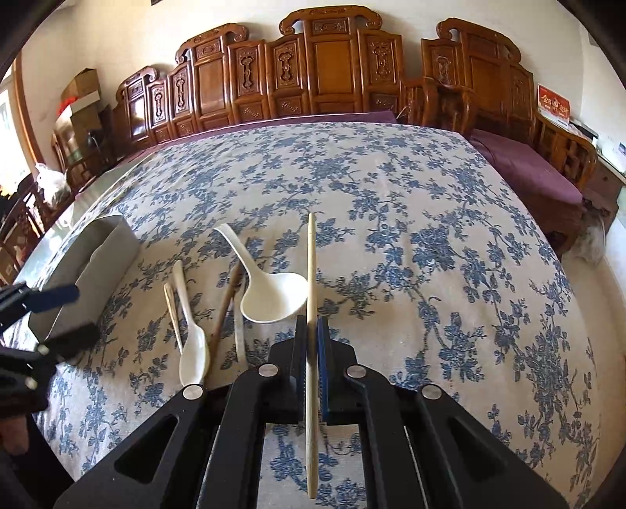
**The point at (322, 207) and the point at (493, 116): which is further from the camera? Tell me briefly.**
Farther: the point at (493, 116)

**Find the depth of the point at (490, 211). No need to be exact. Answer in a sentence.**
It's 25 cm away.

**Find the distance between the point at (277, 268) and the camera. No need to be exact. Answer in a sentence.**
The point at (277, 268) sits about 23 cm away.

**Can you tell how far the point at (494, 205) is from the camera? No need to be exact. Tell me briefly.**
Roughly 26 cm from the viewpoint.

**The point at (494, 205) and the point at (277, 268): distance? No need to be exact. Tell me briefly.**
Looks like 31 cm.

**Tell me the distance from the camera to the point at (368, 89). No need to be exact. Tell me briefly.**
Maybe 93 cm.

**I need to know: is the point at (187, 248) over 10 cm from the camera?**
yes

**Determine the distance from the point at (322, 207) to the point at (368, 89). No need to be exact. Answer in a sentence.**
It's about 105 cm.

